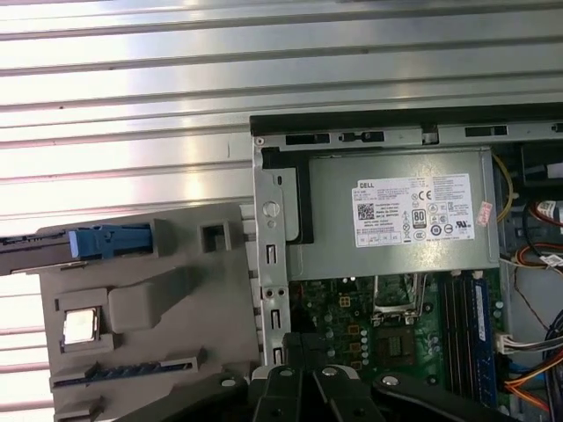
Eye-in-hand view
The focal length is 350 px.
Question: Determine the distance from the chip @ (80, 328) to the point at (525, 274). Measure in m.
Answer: 0.477 metres.

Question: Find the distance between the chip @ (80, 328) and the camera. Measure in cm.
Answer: 35.2 centimetres.

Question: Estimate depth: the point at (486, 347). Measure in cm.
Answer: 33.4 centimetres.

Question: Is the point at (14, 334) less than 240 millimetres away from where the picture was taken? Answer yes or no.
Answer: No.

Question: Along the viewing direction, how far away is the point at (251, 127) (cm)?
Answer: 20.8 centimetres.

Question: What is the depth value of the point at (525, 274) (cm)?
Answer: 38.0 centimetres.

